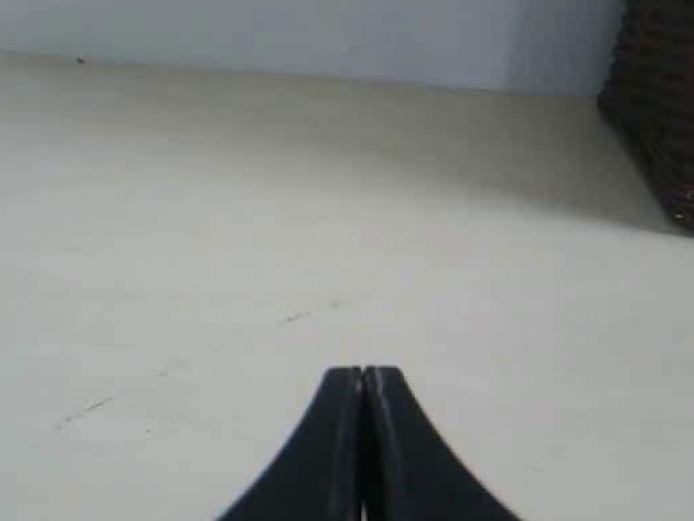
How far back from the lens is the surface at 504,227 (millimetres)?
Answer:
467 mm
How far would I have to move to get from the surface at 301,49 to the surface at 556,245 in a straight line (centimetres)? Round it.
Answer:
33 cm
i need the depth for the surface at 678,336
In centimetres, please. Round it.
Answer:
39 cm
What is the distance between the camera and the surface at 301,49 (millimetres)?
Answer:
638 mm
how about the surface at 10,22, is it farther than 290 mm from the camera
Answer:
Yes
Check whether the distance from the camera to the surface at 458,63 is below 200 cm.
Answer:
Yes
